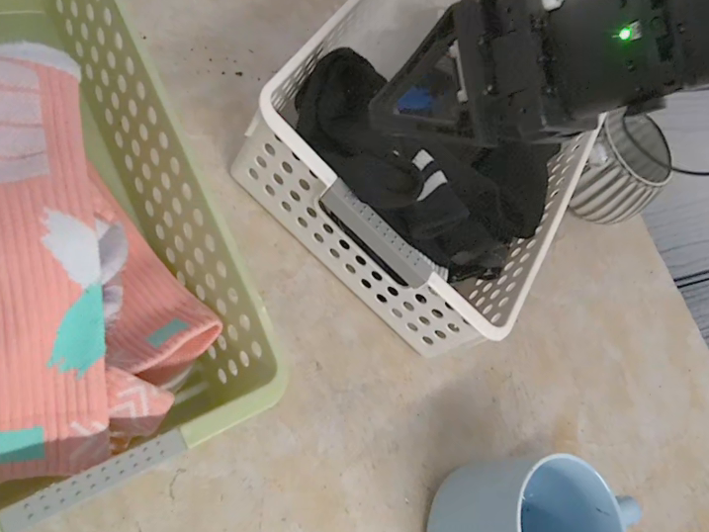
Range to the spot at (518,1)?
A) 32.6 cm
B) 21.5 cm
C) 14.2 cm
A

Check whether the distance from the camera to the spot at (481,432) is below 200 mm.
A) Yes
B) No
B

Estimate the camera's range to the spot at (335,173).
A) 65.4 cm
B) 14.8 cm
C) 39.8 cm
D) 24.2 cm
C

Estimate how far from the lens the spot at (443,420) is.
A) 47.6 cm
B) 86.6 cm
A

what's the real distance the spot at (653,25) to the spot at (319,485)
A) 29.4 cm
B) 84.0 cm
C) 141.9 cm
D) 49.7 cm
A

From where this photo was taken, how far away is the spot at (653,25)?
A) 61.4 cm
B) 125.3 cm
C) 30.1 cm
C

